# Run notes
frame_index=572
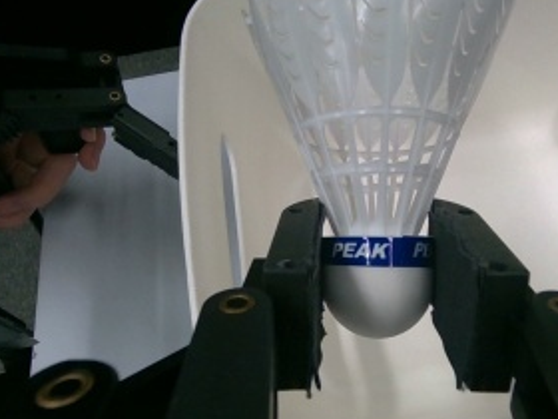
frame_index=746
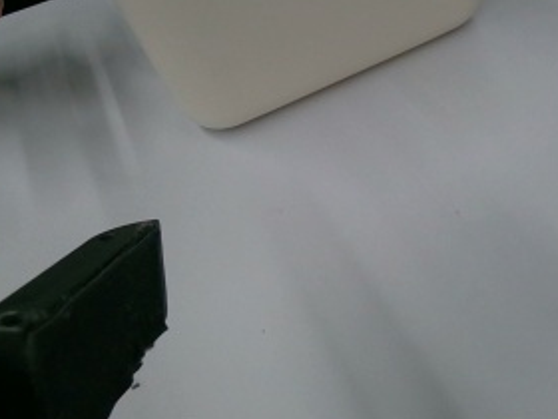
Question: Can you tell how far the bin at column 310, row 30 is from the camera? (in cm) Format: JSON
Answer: {"answer_cm": 25.8}

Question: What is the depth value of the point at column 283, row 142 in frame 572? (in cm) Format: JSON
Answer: {"answer_cm": 25.7}

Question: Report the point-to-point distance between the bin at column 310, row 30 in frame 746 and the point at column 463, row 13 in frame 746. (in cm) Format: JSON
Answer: {"answer_cm": 12.8}

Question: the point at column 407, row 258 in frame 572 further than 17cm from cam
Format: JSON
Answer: {"answer": false}

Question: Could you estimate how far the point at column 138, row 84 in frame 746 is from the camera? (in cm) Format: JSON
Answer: {"answer_cm": 35.9}

